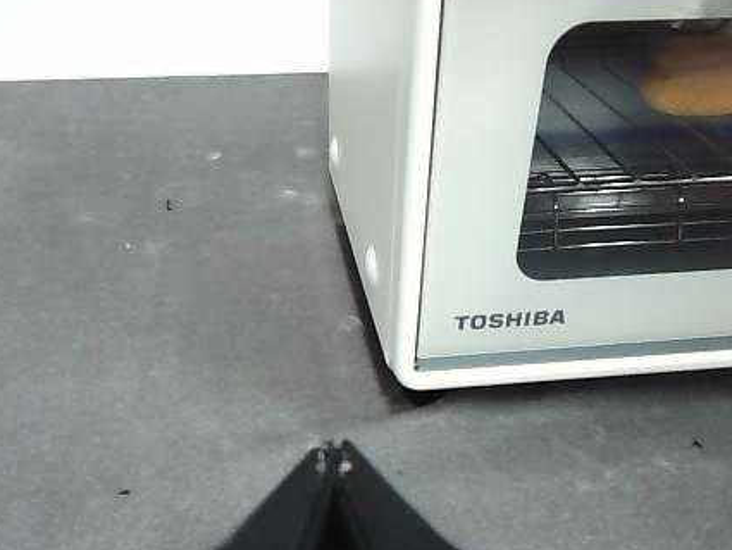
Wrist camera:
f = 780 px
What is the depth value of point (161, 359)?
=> 34.4 centimetres
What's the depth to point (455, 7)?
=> 22.1 centimetres
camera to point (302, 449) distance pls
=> 29.7 centimetres
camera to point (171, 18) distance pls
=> 67.9 centimetres
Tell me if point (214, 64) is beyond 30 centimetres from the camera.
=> yes
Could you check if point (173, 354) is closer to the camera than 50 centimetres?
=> yes
